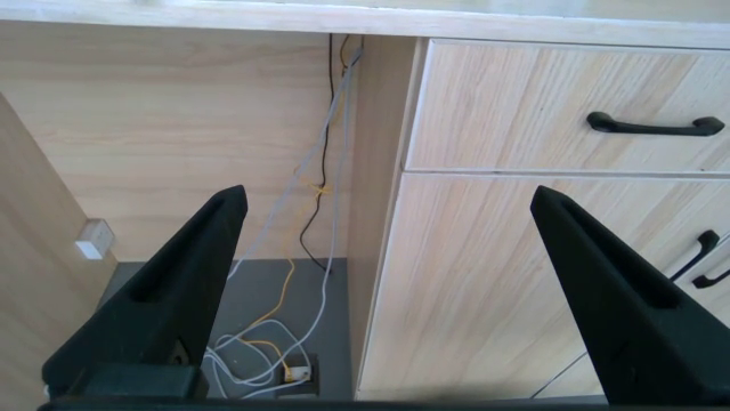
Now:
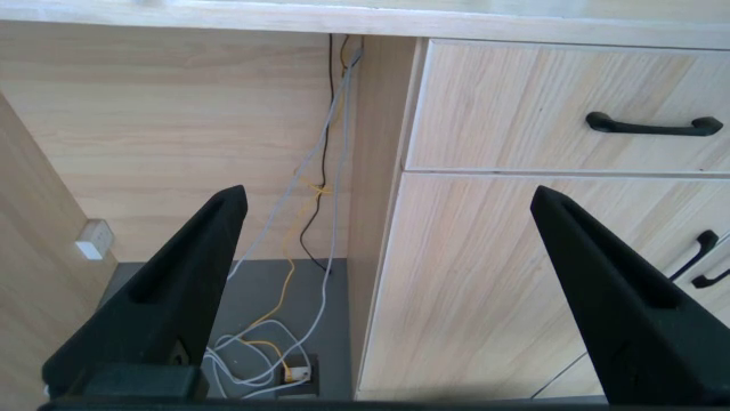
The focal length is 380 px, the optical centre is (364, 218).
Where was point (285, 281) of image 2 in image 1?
[285, 281]
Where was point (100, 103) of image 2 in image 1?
[100, 102]
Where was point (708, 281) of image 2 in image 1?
[709, 281]
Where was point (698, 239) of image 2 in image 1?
[699, 239]
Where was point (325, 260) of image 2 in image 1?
[325, 260]
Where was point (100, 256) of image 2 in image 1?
[100, 256]
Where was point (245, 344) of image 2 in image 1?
[245, 343]
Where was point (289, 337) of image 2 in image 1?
[289, 337]
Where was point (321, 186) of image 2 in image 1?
[320, 186]
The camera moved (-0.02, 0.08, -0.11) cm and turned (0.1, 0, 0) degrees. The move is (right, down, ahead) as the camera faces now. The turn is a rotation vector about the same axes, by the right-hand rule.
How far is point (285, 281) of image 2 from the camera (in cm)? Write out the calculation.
Match in image 1: (285, 281)
Lens distortion: small
With the camera's turn undone = (285, 281) rotated by (-0.1, 0, 0) degrees = (285, 282)
Disparity in y = 282 - 281 = 1 px, too small to triangulate
Depth by eye: about 115.5 cm
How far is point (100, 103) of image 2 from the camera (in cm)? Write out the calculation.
Match in image 1: (100, 102)
Lens distortion: small
With the camera's turn undone = (100, 102) rotated by (-0.1, 0, 0) degrees = (100, 103)
Disparity in x = 100 - 100 = 0 px, too small to triangulate
Depth by eye: about 76.8 cm
